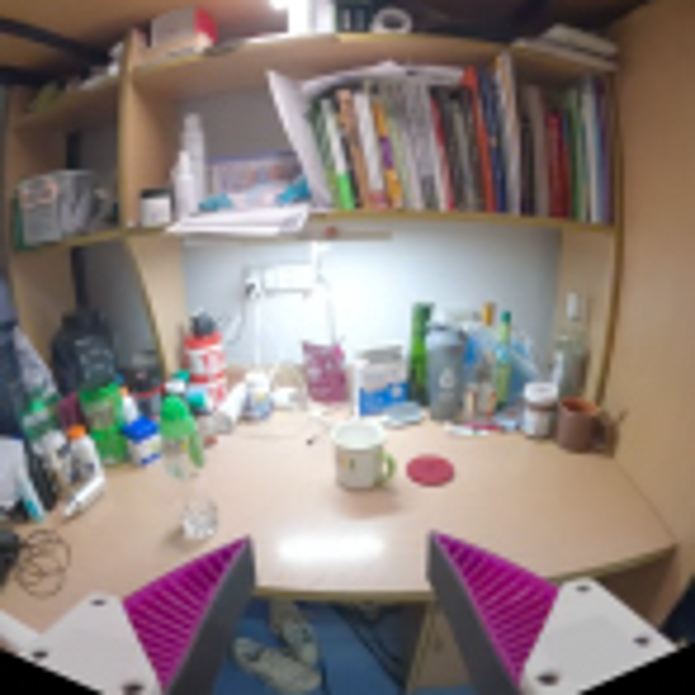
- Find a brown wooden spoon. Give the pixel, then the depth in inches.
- I'd need a view that shows the brown wooden spoon, and this one doesn't.
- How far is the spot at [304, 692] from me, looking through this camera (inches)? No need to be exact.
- The distance between the lens and the spot at [304, 692] is 35 in.
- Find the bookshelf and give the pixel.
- [404, 148]
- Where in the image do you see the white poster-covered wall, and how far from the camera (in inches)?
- I'd need a view that shows the white poster-covered wall, and this one doesn't.
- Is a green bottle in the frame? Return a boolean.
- true
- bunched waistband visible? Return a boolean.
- false
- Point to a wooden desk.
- [309, 522]
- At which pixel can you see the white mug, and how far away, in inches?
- [366, 460], 26 in
